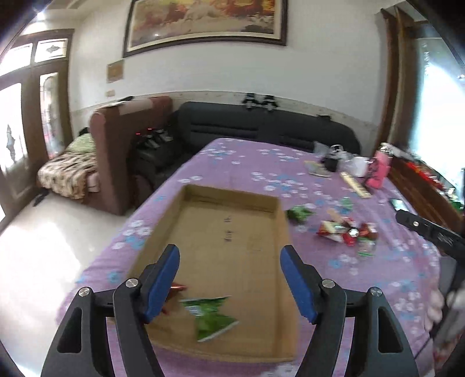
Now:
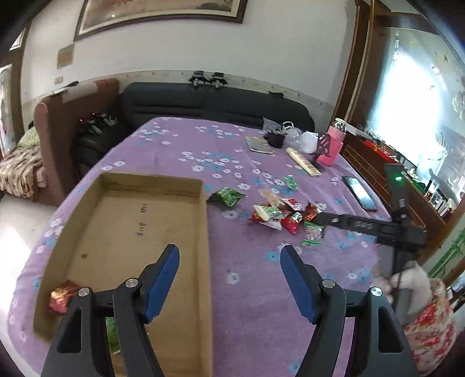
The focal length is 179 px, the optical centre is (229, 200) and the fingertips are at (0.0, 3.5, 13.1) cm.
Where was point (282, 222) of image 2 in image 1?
[343, 236]
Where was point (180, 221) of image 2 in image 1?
[261, 232]
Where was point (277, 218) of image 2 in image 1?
[340, 232]
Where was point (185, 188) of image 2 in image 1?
[262, 204]
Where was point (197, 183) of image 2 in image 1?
[274, 200]
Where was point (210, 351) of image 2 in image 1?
[292, 338]
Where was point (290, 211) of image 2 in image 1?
[348, 227]
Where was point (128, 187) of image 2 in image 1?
[209, 199]
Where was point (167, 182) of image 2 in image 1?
[246, 197]
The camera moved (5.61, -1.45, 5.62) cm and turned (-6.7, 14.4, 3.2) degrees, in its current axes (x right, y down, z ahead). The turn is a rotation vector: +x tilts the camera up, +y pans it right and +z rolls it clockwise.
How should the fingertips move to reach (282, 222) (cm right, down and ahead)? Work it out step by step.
Same point in image 1: (343, 236)
Lens distortion: too large to triangulate
Estimated depth ~ 31.4 cm
Right of the camera ~ 9.5 cm
Down from the camera ~ 4.0 cm
From the fingertips = (right, down, depth) - fingertips = (9.5, 4.0, 31.4) - (0.0, 3.5, 13.1) = (9.5, 0.5, 18.3) cm
Would the fingertips close on that exact spot? no
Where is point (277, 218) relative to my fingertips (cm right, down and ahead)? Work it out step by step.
Same point in image 1: (340, 232)
Lens distortion: too large to triangulate
Estimated depth ~ 30.1 cm
Right of the camera ~ 8.2 cm
Down from the camera ~ 3.2 cm
From the fingertips = (right, down, depth) - fingertips = (8.2, 3.2, 30.1) - (0.0, 3.5, 13.1) = (8.2, -0.3, 17.0) cm
Would the fingertips close on that exact spot? no
